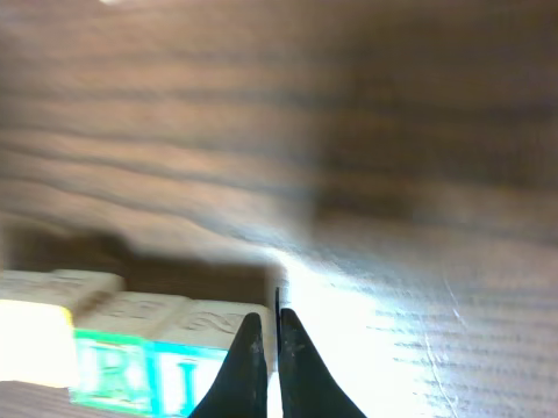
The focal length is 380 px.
[request] depth of the spot at [1, 113]
[reply] 144 mm
[request] For the log: distance between the spot at [323, 108] and the spot at [1, 57]?
[reply] 127 mm
[request] Estimate depth: the spot at [317, 152].
[reply] 119 mm
[request] Tell me how far it is between the spot at [401, 79] and the spot at [317, 152].
[reply] 32 mm
